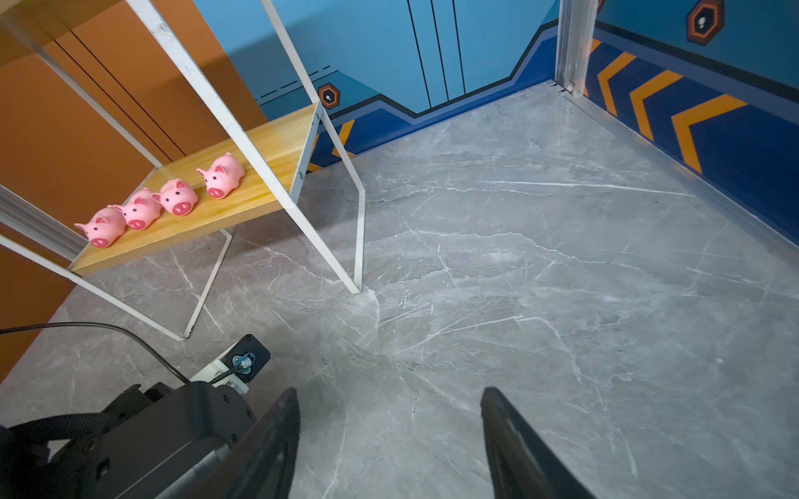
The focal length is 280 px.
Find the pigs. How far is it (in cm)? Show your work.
Location: (177, 198)
Endpoints: (164, 184), (191, 211)
Apparent size = sqrt((191 - 164)^2 + (211 - 184)^2) = 38 px
True size: about 3.9 cm
Depth = focal length * true size / apparent size = 280 * 3.9 / 38 = 28.7 cm
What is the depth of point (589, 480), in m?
0.200
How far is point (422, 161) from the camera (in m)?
0.505
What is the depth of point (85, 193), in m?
0.641
